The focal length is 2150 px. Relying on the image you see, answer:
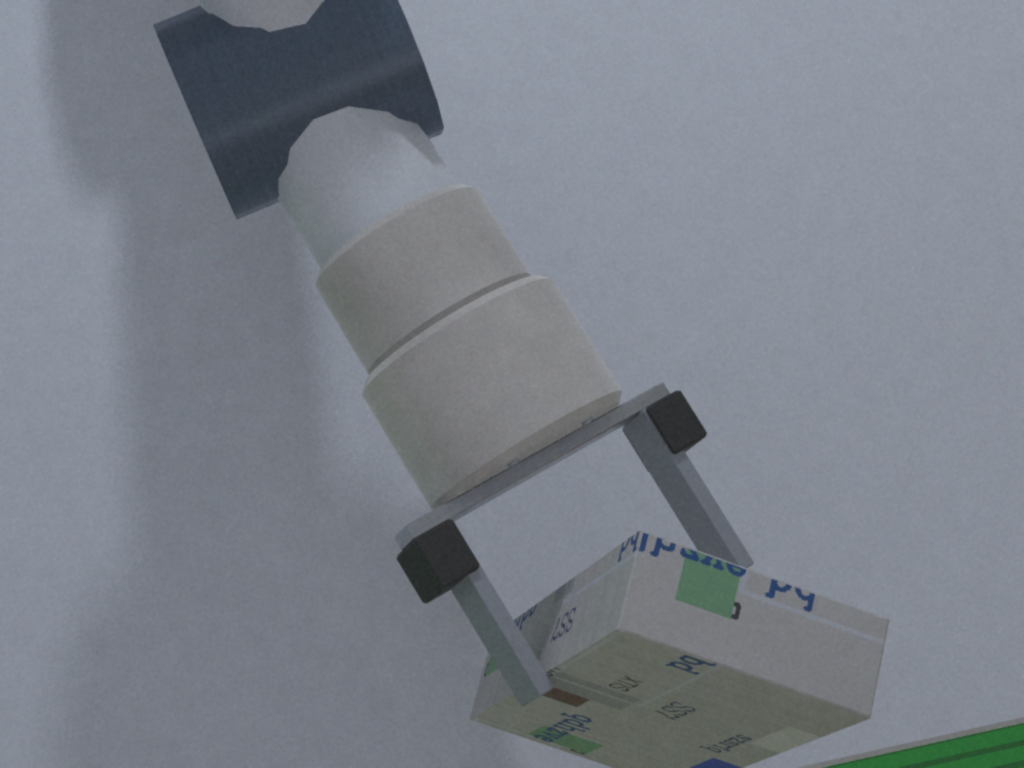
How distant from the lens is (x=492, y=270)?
78.6 cm

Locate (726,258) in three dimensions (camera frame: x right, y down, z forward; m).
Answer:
(0.096, -0.056, 0.967)

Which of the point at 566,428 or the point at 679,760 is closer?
the point at 566,428

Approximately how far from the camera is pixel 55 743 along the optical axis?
92.3 cm

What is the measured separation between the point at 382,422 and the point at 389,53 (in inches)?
5.35

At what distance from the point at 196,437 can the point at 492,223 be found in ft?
0.710

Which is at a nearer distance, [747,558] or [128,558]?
[747,558]

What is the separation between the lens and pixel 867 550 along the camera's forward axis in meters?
0.938

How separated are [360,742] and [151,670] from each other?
0.314ft

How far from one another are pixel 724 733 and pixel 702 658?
8.2cm

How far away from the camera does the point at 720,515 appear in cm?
80.9

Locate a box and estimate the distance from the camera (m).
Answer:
(687, 663), 0.716 m

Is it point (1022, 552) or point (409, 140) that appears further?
point (1022, 552)

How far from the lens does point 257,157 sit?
794 millimetres

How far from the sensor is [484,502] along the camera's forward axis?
79.5 cm

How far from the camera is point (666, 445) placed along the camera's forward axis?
81.1 centimetres

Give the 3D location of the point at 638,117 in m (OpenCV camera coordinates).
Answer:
(0.058, -0.122, 0.982)

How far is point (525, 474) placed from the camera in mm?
793
